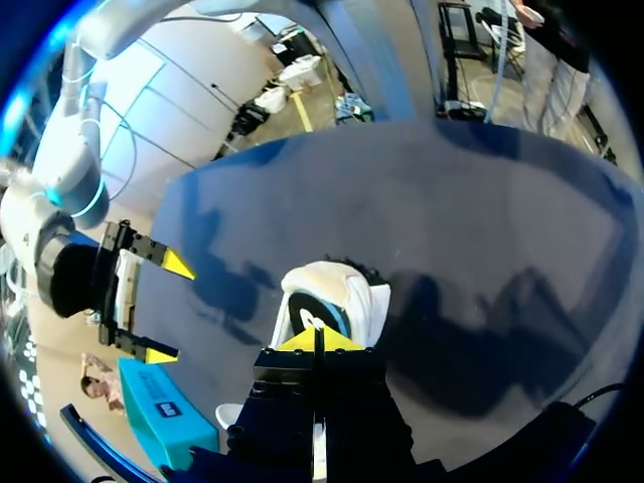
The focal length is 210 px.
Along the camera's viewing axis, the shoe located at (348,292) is 158 mm out.
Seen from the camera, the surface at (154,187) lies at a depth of 1508 mm.
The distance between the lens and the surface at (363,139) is 310 mm.
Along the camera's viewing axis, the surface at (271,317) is 298 mm out.
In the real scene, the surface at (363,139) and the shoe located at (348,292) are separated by 263 mm, point to point.
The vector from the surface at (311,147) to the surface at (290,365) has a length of 366 mm.
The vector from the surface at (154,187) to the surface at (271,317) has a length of 2033 mm.
